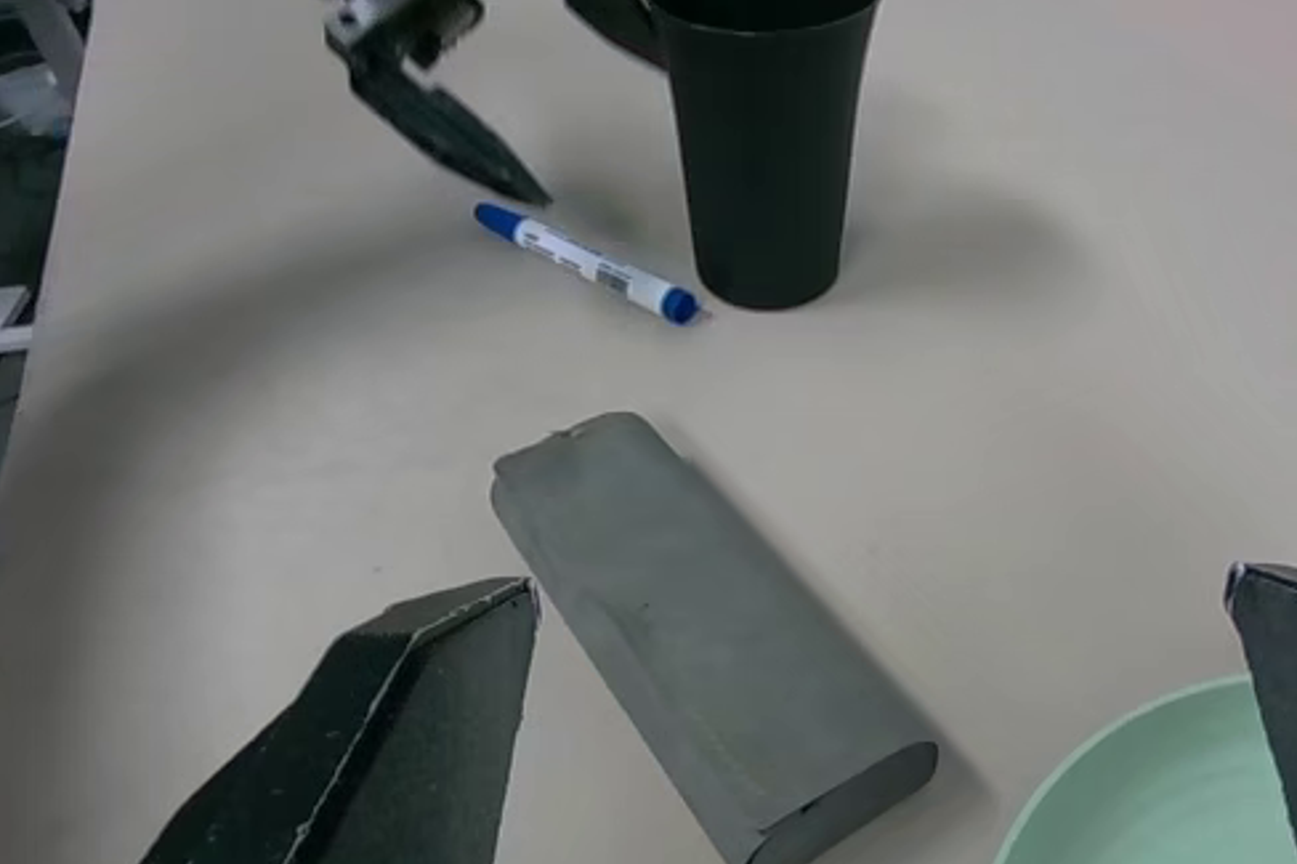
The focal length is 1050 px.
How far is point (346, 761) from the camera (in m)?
0.067
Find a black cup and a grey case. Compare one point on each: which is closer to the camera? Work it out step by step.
Black cup: at (772, 211), depth ≈ 37.3 cm
Grey case: at (780, 729), depth ≈ 25.1 cm
Compare the depths: 25.1 < 37.3
Closer to the camera: grey case
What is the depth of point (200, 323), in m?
0.415
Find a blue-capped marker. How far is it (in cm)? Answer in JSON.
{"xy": [655, 296], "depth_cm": 39.2}
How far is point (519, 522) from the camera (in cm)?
30.5
